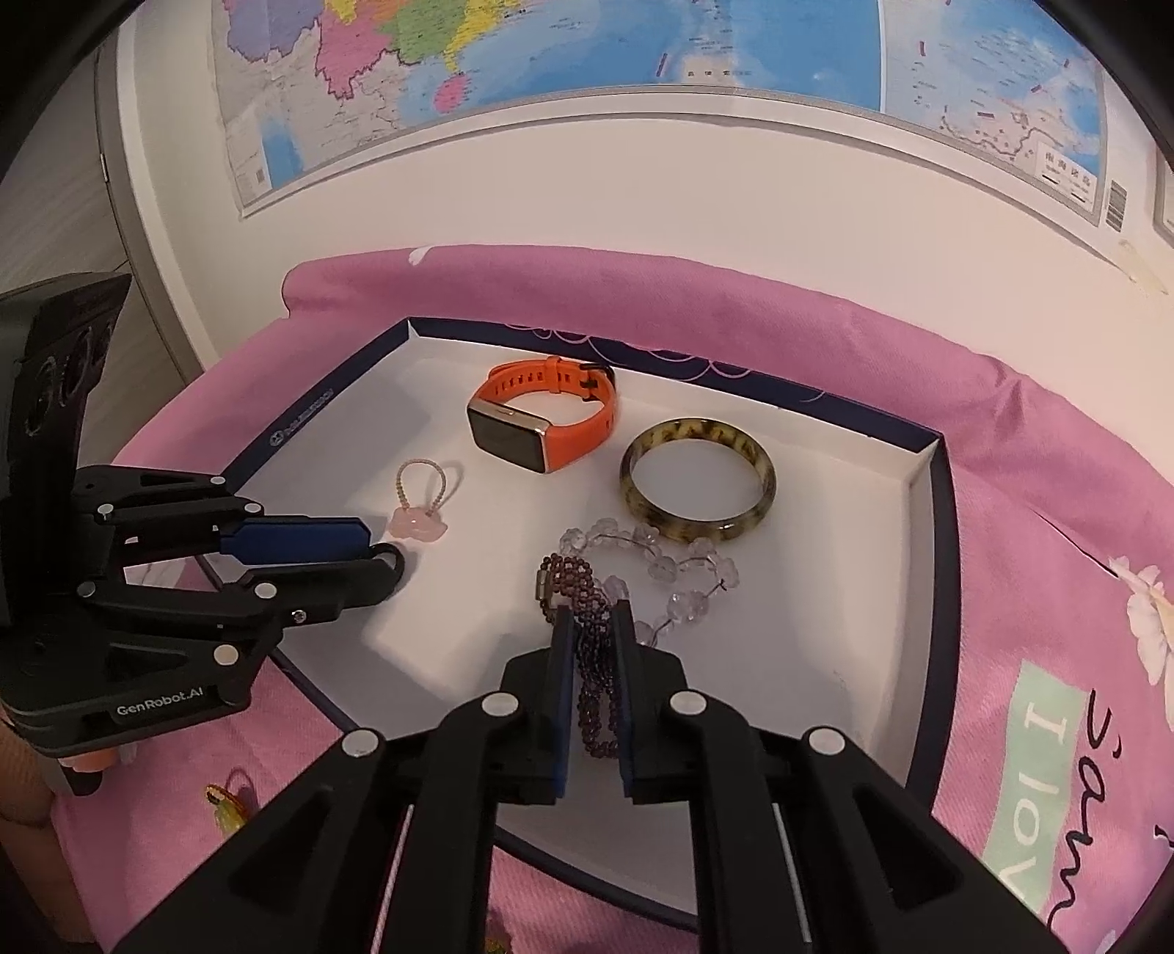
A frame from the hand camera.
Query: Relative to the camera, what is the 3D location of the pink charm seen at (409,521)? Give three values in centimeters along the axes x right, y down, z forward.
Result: (-7.3, 0.5, 17.4)
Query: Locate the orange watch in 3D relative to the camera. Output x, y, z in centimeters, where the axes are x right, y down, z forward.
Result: (-2.6, -2.8, 17.8)
